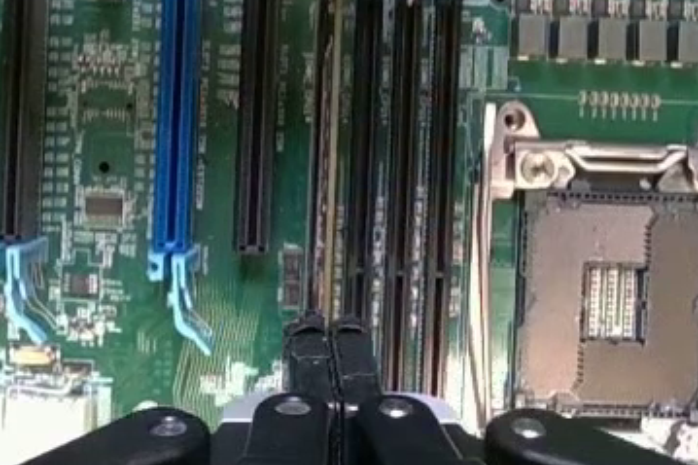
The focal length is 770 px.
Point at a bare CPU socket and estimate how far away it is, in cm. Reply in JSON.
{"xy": [613, 283], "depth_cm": 19.9}
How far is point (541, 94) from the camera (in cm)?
20.1
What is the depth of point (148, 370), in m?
0.202
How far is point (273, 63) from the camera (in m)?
0.197
